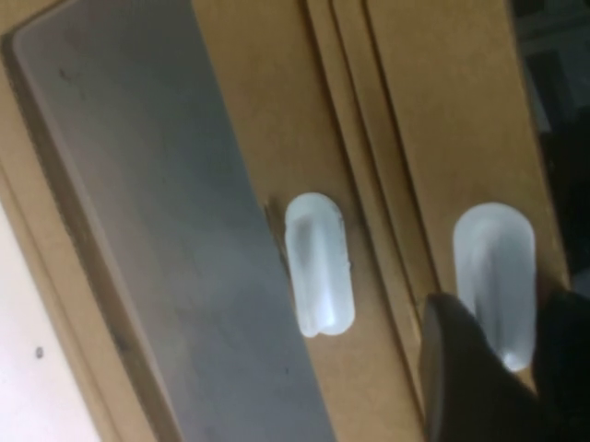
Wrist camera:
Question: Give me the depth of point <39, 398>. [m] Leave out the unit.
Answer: 0.218

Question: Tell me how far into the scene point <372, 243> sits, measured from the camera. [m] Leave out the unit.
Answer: 0.134

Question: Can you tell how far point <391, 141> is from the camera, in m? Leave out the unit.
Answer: 0.128

